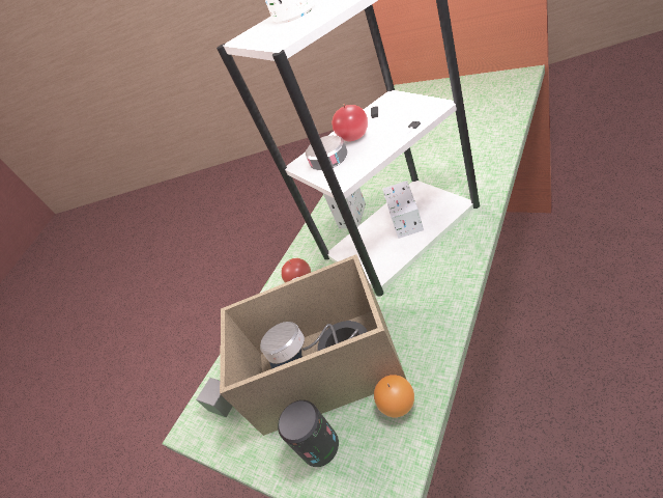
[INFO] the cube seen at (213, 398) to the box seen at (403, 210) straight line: 595 mm.
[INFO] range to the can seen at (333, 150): 881 mm.
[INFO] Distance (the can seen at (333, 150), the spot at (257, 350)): 469 mm.
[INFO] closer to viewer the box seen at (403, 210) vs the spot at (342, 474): The spot at (342, 474).
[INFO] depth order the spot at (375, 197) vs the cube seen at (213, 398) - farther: The spot at (375, 197).
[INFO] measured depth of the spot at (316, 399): 811 mm.
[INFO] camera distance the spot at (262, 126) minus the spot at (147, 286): -1651 mm.
